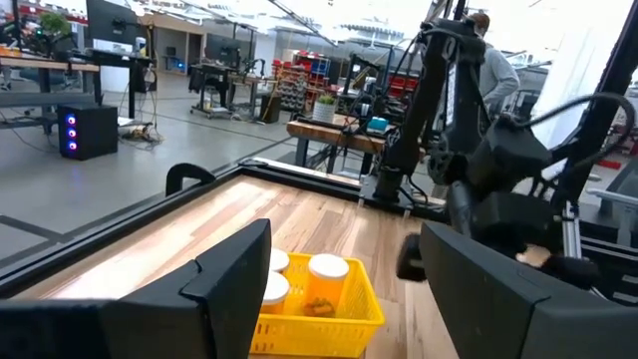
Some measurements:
Distance from the claw tips to the round white cap at <280, 260> is estimated at 0.270 m.
The pill bottle at <329, 268> lies at roughly 0.367 m from the camera.
With respect to the gripper tips, the lateral displacement of the basket at <291, 334> is 0.039 m to the left.
The camera sees the basket at <291, 334> at a depth of 0.305 m.
The gripper is lined up with the pill bottle at <329, 268> once it moves 0.002 m to the left and 0.162 m down.
